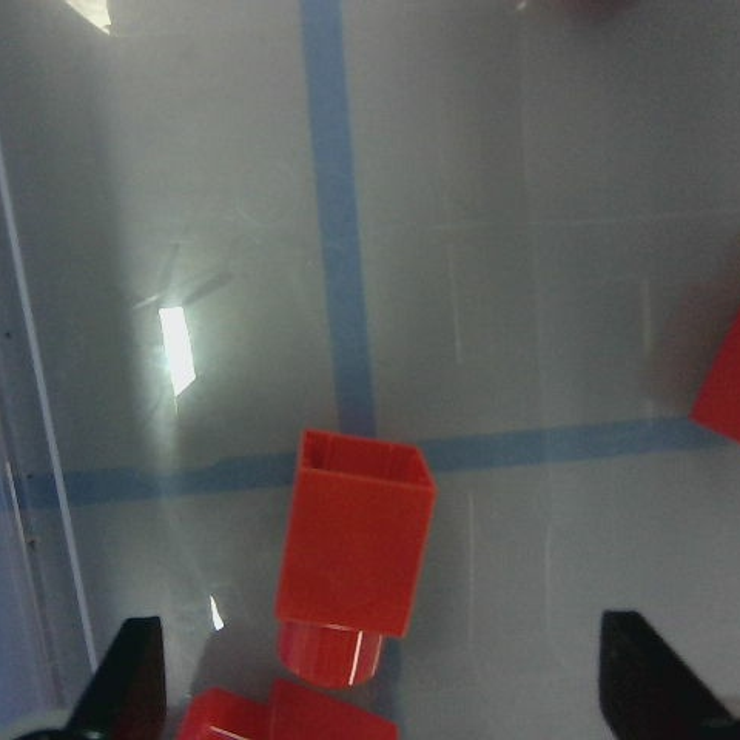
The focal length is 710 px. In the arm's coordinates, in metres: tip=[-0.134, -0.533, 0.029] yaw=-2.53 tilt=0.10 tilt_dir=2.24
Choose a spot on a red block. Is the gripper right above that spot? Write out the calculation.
Red block: at (350, 549)
Where the gripper would land: (375, 616)
Error right in the image ~ -0.006 m
Error up in the image ~ 0.016 m
Image right, in the arm's axes = (cos(yaw), sin(yaw)) = (cos(-2.53), sin(-2.53)) = (-0.819, -0.574)
Image up, in the arm's axes = (-sin(yaw), cos(yaw)) = (0.574, -0.819)
Move = error right * image right + error up * image up = -0.006 * (-0.819, -0.574) + 0.016 * (0.574, -0.819) = (0.014, -0.010) m
New position = tip + move = (-0.134, -0.533) + (0.014, -0.010) = (-0.120, -0.543) m
Distance to move = sqrt(0.014**2 + (-0.010)**2) = 0.017 m
Lined up (within 0.02 m)? 0.017 < 0.02, so yes
